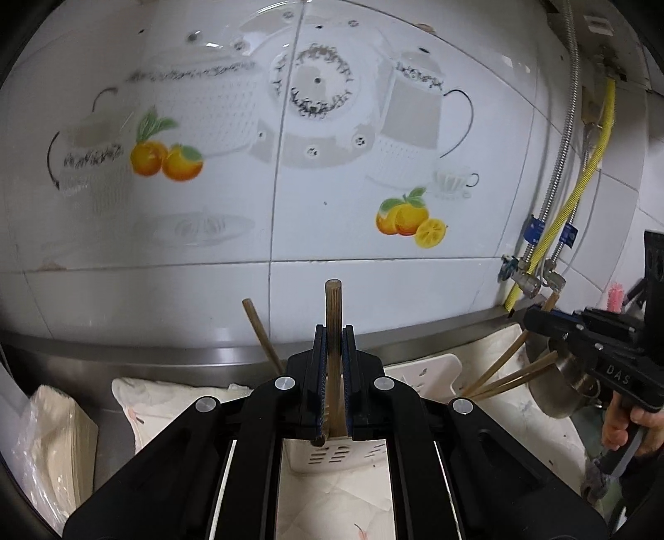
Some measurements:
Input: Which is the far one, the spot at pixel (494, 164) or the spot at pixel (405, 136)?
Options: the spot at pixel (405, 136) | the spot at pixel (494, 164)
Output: the spot at pixel (494, 164)
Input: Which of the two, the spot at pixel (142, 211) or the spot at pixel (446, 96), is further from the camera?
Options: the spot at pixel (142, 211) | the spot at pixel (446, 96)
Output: the spot at pixel (446, 96)
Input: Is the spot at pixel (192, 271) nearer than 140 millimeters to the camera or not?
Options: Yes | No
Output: No
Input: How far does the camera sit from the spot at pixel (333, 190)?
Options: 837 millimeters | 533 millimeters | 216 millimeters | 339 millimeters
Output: 216 millimeters
